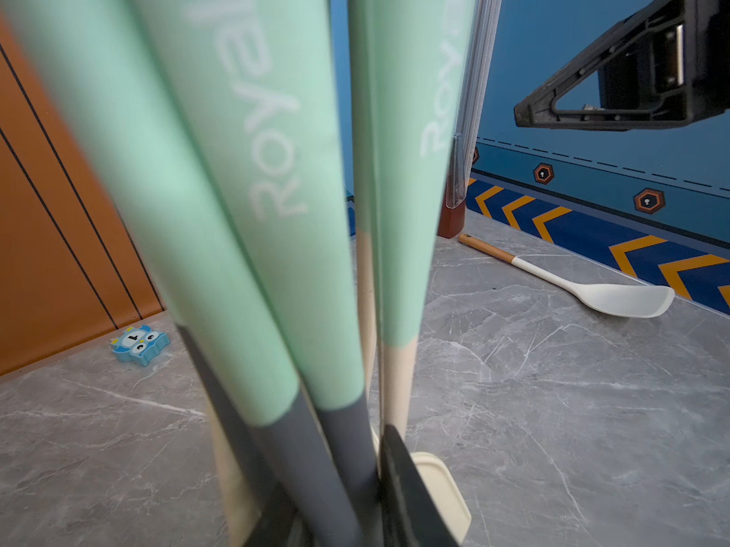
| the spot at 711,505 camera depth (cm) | 30.5 |
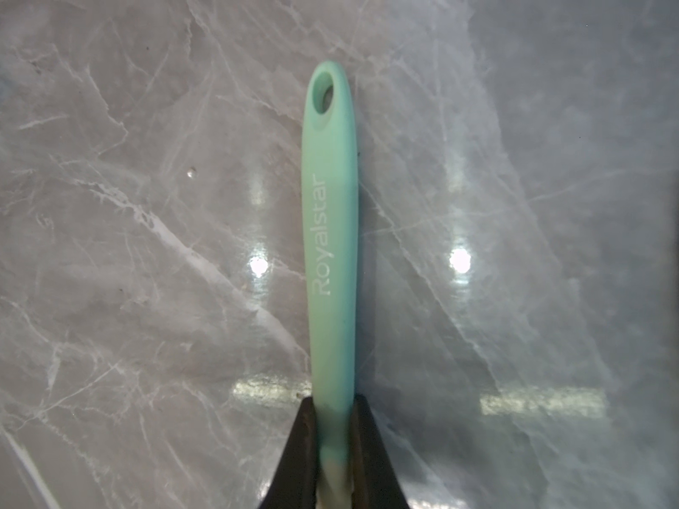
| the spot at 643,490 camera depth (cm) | 8.4 |
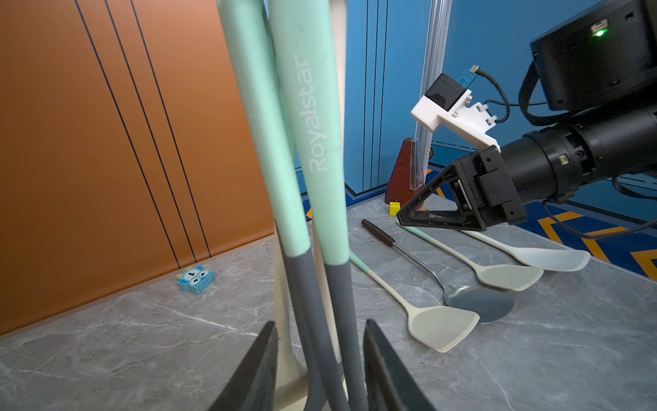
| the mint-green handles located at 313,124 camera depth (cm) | 7.0 |
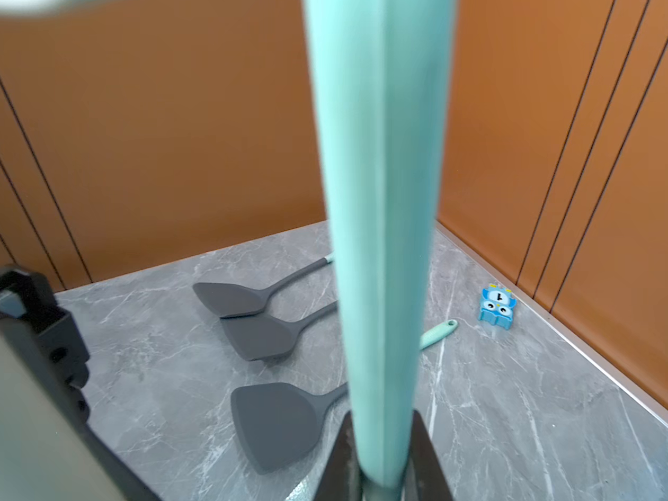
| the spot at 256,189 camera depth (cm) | 69.9 |
